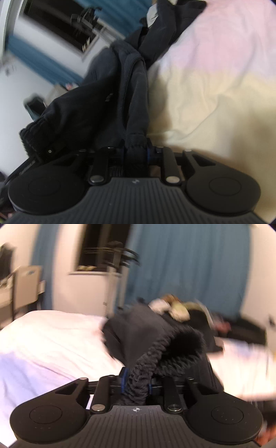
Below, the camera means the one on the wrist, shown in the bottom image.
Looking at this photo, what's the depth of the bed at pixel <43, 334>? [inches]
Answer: 13.7 in from the camera.
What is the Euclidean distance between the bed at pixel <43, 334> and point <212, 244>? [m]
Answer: About 1.792 m apart.
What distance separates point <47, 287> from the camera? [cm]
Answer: 131.5 cm.
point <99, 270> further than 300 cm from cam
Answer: No
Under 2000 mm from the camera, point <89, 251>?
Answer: Yes
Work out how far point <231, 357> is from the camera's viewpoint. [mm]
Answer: It's about 420 mm away.
